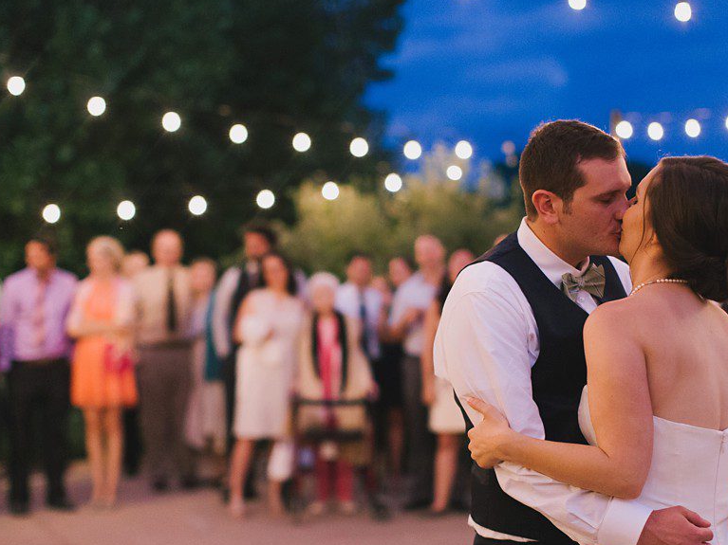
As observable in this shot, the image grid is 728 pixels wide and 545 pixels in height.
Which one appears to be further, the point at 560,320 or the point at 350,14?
the point at 350,14

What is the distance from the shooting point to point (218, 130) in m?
19.1

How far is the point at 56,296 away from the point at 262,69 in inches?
546

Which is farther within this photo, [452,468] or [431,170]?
[431,170]

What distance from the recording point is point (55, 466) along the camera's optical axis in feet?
24.2

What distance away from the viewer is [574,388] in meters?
2.10

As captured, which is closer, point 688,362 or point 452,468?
point 688,362

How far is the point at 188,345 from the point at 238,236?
33.7ft

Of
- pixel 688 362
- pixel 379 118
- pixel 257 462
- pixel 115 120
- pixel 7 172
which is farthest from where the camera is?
pixel 379 118

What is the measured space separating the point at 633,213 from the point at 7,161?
1003 centimetres

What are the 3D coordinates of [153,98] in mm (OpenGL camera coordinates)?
(-2872, 2385, -14143)

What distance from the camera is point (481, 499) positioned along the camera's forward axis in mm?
2207

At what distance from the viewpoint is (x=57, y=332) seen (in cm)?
728

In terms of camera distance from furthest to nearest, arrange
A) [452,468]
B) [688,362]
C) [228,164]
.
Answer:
[228,164], [452,468], [688,362]

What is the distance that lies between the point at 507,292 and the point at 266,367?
17.0 ft

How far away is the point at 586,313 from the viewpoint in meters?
2.15

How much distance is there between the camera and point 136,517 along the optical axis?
718 centimetres

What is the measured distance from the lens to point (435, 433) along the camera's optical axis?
7458 mm

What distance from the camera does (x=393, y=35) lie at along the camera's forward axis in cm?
2306

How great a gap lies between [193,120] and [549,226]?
16.4 meters

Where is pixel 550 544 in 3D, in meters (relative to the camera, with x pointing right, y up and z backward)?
(0.39, -0.58, -2.12)

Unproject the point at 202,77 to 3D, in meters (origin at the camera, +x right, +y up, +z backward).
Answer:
(-2.28, 2.77, -14.65)

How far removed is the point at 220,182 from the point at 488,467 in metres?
16.4
